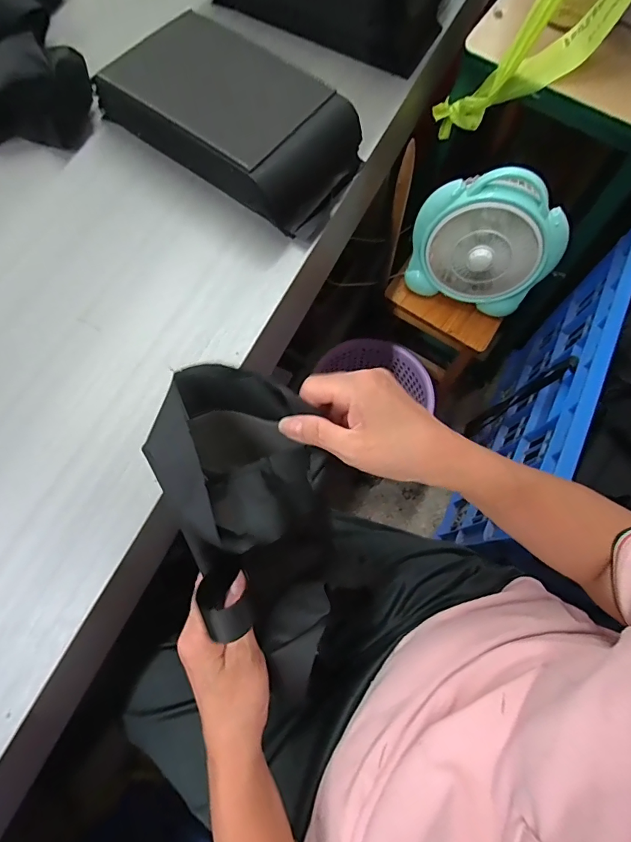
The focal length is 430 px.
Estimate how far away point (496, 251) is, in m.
0.710
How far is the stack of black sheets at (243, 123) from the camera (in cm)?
51.5
